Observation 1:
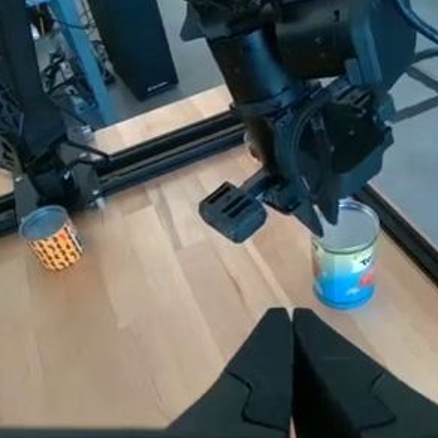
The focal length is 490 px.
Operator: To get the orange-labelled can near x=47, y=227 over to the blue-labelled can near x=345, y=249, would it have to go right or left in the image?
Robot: Right.
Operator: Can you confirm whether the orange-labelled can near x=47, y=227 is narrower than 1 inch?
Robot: No.
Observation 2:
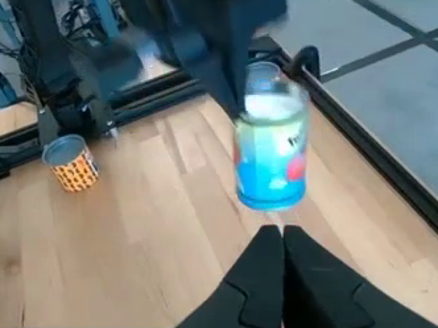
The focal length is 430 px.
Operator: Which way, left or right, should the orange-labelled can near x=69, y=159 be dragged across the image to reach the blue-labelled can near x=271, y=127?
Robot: Right.
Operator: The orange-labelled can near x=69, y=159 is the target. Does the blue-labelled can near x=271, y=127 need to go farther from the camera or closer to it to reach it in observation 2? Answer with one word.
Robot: Farther.
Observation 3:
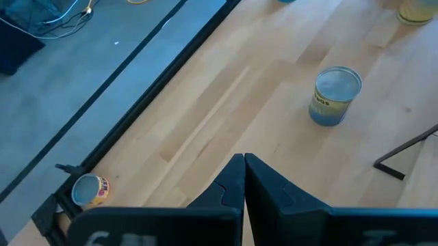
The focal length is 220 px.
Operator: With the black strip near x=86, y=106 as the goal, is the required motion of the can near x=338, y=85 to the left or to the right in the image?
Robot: Left.
